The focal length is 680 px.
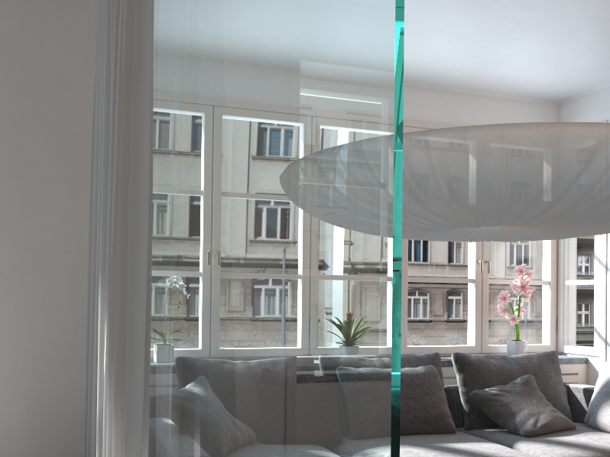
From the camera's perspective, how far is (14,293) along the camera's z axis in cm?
309

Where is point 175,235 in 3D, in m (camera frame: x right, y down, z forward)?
(-0.31, 0.02, 1.61)

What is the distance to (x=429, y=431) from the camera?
3.83 metres

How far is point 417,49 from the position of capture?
4.38m

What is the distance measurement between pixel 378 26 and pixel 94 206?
90.1 inches

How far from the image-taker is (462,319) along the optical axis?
170ft

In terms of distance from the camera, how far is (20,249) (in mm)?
3118

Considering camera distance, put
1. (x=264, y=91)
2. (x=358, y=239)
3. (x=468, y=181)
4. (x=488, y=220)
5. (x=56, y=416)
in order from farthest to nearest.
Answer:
1. (x=56, y=416)
2. (x=488, y=220)
3. (x=468, y=181)
4. (x=264, y=91)
5. (x=358, y=239)

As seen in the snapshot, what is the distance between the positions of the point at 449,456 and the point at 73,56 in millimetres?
2686

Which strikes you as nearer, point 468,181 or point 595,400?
point 468,181

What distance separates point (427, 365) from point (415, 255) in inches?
1974

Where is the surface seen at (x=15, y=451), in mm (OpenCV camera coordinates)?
(-1340, 1029, 3016)

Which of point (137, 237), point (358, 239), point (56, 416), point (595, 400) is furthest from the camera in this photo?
point (595, 400)

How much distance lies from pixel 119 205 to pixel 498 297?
13.0ft

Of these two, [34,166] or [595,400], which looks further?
[595,400]

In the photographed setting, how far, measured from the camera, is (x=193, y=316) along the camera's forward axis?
137 cm

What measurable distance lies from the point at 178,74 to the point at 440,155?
684 millimetres

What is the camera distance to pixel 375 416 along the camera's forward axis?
23.2 inches

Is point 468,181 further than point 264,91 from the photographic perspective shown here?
Yes

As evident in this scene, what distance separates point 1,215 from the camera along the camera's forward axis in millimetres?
3106

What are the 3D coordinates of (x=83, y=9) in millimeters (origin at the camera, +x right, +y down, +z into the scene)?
(-1065, -1048, 3335)

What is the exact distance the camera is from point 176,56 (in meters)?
1.68

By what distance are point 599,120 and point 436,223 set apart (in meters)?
3.53
